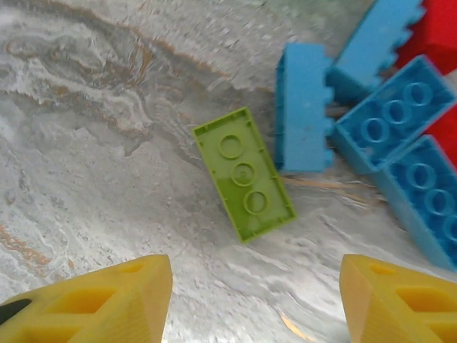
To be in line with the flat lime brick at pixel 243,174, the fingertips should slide 0.6 centimeters to the left.
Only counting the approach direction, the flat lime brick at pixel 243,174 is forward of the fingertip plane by 7.0 centimeters.
